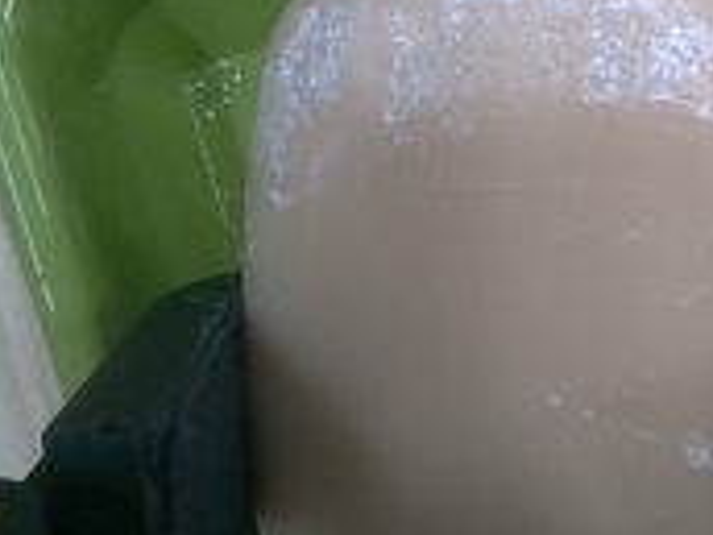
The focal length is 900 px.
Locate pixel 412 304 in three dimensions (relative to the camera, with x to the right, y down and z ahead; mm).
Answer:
(5, 3, 74)

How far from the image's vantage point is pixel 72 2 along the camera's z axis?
0.344ft

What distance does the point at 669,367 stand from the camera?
0.071 meters

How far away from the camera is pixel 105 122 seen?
0.110m

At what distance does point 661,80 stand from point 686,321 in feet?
0.063

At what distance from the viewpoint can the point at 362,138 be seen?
0.074 meters

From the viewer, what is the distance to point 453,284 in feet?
0.238

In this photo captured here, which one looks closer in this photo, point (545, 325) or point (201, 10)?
point (545, 325)

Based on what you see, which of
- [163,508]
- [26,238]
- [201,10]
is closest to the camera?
[163,508]

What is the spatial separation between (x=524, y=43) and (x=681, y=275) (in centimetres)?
2.2

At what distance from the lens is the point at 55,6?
10.2 centimetres

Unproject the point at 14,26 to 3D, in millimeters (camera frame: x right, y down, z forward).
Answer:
(-34, -24, 97)

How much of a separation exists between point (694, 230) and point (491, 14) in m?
0.024

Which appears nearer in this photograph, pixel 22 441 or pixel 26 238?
pixel 26 238

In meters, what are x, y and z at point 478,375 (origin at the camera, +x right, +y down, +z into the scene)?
(0.010, 0.009, 0.072)

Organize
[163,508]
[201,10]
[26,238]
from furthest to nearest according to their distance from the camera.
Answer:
[201,10]
[26,238]
[163,508]

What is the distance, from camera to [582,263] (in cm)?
7.0

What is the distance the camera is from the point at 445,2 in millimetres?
72

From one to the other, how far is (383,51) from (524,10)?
0.012 metres

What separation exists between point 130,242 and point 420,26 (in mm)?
49

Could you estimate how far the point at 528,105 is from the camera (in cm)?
7.0

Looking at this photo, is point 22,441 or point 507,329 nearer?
point 507,329

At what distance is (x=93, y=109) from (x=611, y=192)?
64 millimetres
